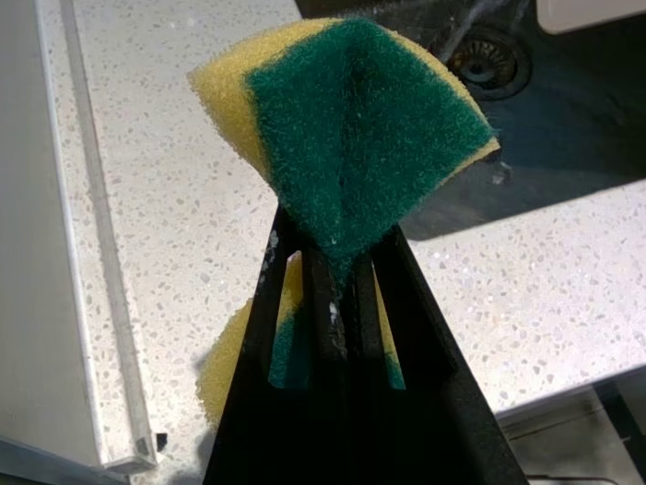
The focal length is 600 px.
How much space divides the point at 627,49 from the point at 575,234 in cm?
49.6

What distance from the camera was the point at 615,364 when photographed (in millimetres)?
319

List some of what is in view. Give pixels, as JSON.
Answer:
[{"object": "sponge", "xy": [351, 121]}]

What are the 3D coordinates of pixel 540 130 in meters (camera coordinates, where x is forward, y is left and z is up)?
(0.673, -0.235, 0.122)

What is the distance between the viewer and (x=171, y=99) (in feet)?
1.277

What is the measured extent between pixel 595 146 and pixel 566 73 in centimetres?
10.5

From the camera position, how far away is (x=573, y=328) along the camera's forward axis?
32.7cm

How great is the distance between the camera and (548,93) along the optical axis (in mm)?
699

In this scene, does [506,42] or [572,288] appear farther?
[506,42]

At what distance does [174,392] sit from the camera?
0.993 ft

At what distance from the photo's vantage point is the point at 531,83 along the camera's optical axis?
0.705m

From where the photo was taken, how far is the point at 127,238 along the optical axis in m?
0.340

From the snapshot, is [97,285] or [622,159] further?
[622,159]

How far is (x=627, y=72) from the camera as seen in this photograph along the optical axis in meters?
0.719

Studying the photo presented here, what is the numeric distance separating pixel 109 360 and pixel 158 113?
0.169 metres

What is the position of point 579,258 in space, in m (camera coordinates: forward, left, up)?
(0.344, -0.140, -0.009)

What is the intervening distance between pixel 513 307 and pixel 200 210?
0.183 m
